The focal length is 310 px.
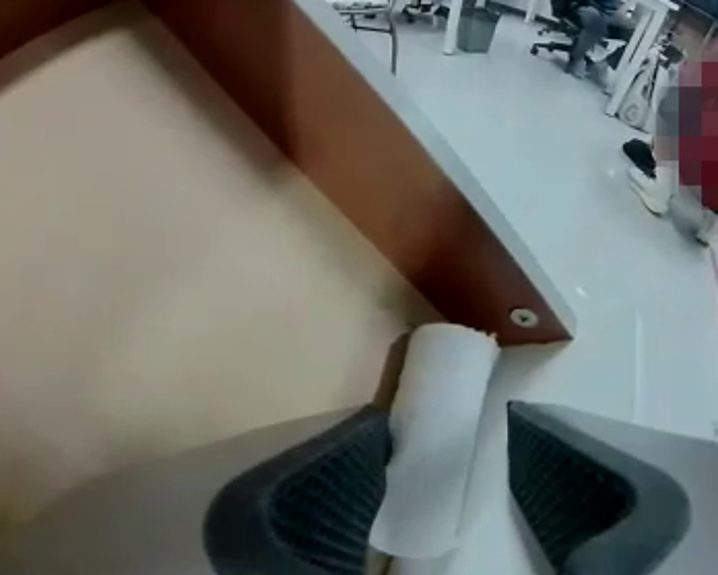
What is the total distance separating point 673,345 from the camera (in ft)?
1.946

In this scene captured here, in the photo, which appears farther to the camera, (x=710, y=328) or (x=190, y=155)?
(x=710, y=328)

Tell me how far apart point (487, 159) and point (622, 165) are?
715mm

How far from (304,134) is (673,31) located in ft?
15.653

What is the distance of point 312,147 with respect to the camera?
11.0 centimetres

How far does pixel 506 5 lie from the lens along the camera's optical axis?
262.0 cm

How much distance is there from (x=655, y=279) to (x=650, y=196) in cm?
41.8

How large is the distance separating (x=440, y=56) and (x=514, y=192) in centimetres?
130.4

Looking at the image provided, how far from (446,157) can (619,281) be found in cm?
96.8

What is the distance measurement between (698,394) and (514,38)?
2.975 meters

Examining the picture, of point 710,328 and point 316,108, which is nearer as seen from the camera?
point 316,108

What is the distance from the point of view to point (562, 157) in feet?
3.388

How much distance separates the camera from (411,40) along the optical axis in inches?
68.68

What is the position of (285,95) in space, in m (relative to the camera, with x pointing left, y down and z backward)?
(0.028, -0.064, -0.097)

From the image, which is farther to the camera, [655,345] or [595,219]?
[595,219]

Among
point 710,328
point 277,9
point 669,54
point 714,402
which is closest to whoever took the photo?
point 277,9

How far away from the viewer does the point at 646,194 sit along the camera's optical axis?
2.820 ft

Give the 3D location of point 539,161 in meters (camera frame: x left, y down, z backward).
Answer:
(-0.690, -0.496, -1.016)

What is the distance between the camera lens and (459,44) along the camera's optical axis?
5.431ft

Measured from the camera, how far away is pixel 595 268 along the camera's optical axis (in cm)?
74.4

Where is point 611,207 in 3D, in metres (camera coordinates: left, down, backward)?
(-0.919, -0.292, -0.878)

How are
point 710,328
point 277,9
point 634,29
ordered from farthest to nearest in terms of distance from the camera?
point 634,29 → point 710,328 → point 277,9

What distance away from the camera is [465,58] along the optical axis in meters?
1.592
